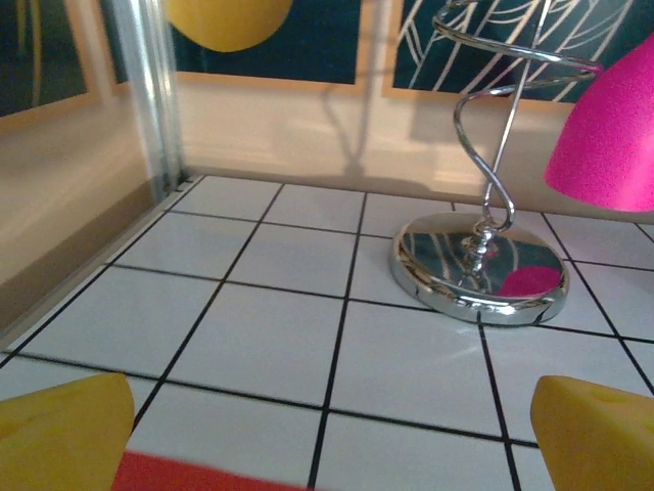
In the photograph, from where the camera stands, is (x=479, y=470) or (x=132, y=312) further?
(x=132, y=312)

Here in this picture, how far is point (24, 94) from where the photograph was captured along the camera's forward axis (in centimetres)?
32.4

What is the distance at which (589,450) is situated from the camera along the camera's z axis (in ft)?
0.25

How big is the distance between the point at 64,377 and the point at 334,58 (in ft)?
1.27

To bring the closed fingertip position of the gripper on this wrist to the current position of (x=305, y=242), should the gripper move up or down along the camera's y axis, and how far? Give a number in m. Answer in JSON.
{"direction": "up", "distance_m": 0.039}

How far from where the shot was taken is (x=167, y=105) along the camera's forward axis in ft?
1.57

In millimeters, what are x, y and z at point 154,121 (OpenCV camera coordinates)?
(-203, -151, 478)

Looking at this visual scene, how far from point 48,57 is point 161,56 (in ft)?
0.43

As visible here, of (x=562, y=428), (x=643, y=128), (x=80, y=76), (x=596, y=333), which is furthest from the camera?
(x=80, y=76)

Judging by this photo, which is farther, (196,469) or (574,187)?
(574,187)

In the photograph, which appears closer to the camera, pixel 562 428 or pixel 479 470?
pixel 562 428

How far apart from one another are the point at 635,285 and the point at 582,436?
0.35m

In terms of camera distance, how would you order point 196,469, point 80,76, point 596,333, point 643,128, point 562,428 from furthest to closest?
point 80,76 > point 596,333 > point 643,128 > point 196,469 > point 562,428

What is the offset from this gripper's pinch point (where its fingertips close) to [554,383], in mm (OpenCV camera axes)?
(48, -5, -7)

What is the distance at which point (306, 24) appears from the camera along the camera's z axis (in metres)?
0.43

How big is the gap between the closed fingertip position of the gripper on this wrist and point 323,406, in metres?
0.15

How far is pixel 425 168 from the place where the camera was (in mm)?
491

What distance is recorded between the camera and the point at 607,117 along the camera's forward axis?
0.902 feet

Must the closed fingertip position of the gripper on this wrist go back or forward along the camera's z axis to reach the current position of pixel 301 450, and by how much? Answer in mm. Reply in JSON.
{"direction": "forward", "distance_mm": 115}

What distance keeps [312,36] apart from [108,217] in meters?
0.30

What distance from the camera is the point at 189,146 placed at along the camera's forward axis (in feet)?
1.71

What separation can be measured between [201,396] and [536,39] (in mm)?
395

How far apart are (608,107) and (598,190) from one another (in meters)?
0.06

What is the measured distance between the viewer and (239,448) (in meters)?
0.21

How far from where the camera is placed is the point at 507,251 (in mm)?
346

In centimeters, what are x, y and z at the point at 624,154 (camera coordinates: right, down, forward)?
(20.3, -6.3, 27.2)

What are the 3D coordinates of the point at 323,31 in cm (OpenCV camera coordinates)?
(-0.2, -23.2, 43.1)
